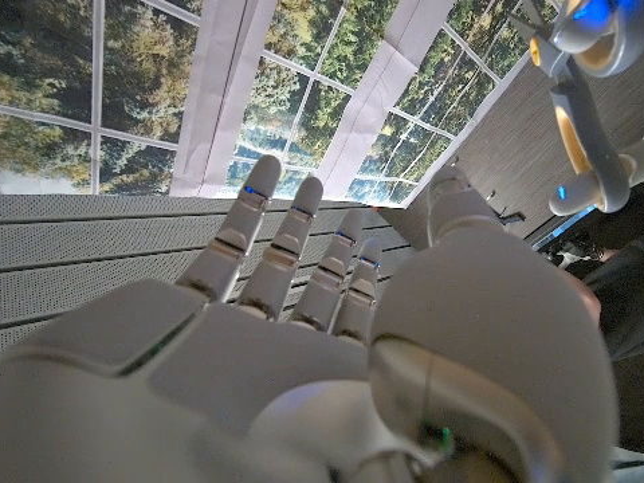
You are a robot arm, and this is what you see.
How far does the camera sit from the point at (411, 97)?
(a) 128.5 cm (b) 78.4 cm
(b)

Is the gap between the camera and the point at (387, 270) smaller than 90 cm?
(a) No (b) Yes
(a)

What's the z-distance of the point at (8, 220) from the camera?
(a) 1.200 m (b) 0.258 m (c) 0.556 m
(a)

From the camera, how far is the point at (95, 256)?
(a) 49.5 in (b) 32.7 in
(a)

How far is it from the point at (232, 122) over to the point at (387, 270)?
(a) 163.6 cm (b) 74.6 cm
(a)

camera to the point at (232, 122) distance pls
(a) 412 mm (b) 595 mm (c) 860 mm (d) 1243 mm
(b)

